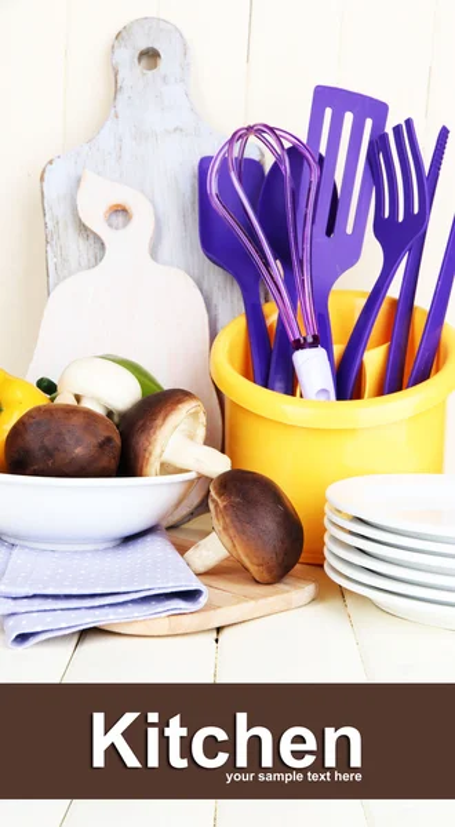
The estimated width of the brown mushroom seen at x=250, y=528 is 74mm.
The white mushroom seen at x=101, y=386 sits 1050mm from the camera.
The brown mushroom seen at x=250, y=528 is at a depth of 973mm.
